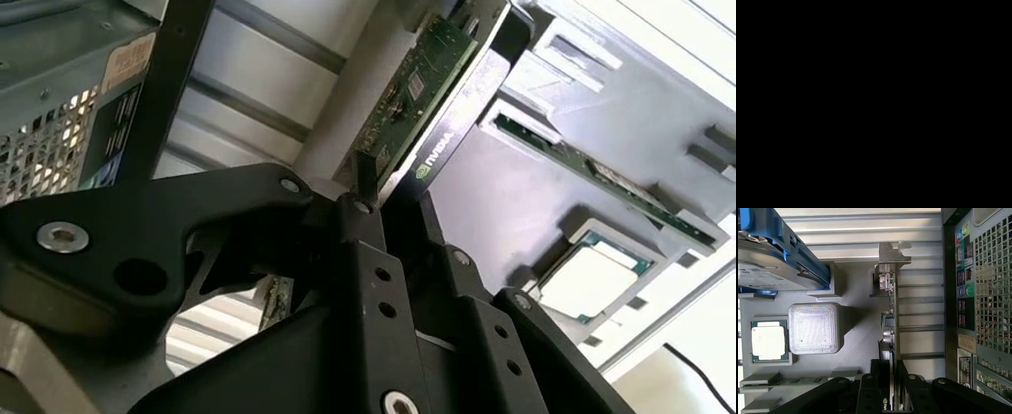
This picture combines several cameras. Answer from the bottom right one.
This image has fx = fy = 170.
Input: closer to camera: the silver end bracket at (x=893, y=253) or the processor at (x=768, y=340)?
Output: the silver end bracket
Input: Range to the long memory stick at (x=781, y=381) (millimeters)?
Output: about 219 millimeters
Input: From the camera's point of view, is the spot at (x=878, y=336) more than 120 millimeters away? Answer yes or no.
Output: yes
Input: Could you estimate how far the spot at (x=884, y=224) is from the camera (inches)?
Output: about 9.4 inches
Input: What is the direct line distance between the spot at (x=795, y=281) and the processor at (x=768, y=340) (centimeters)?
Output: about 10.1 centimeters
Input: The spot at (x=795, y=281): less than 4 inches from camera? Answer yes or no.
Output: no
